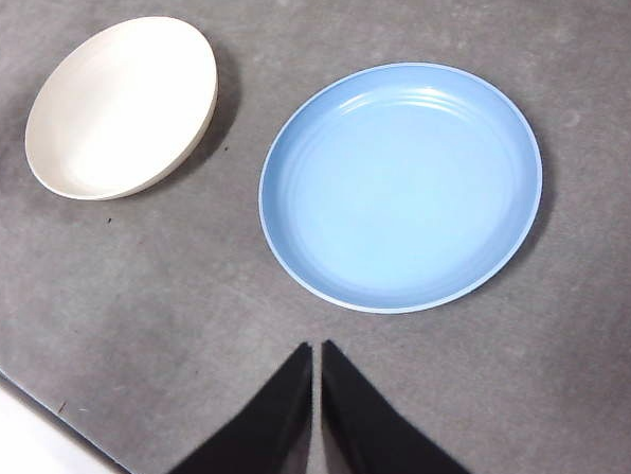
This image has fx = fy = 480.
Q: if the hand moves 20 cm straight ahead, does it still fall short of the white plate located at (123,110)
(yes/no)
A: yes
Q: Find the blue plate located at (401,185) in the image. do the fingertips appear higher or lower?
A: lower
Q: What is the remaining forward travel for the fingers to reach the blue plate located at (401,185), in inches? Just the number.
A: 9.8
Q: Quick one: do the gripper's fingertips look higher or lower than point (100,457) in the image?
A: higher
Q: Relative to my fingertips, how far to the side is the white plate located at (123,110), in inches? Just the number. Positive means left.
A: 7.3
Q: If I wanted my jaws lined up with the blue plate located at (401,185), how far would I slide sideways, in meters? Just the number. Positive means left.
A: -0.066
